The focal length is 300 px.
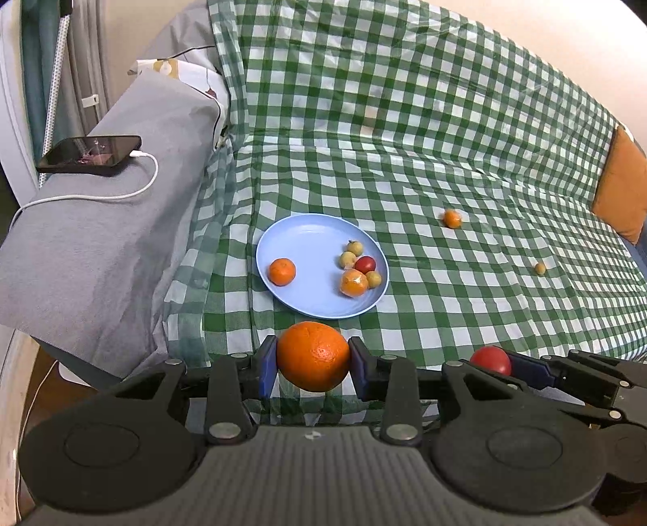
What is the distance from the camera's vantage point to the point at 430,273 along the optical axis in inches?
19.11

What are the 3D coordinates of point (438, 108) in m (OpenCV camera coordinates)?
(0.326, -0.425, 0.665)

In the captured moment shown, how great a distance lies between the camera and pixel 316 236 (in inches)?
19.02

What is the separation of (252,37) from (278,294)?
579 mm

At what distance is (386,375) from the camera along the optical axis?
100 mm

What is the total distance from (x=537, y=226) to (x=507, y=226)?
15.2cm

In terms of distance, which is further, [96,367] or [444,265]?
[444,265]

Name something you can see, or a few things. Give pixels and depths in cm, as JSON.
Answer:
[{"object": "phone", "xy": [89, 155], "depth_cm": 27.7}, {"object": "grey covered armrest", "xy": [105, 227], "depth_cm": 25.5}, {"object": "green checked cloth", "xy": [445, 162], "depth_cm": 73.1}, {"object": "small yellow fruit", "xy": [540, 267], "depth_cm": 53.0}, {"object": "blue plate", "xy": [311, 239], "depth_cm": 47.7}, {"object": "small red fruit", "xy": [365, 264], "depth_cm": 44.2}]

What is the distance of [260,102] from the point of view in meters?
0.623

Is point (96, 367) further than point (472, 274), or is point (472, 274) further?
point (472, 274)

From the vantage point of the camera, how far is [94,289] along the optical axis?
22.4 cm

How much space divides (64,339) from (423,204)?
638mm

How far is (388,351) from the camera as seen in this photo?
380 millimetres

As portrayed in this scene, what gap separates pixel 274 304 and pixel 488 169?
30.59 inches

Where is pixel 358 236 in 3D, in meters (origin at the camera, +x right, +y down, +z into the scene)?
(0.072, -0.054, 0.485)

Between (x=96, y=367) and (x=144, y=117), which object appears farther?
(x=144, y=117)

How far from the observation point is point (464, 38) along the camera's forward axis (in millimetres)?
532

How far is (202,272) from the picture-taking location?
0.375 meters
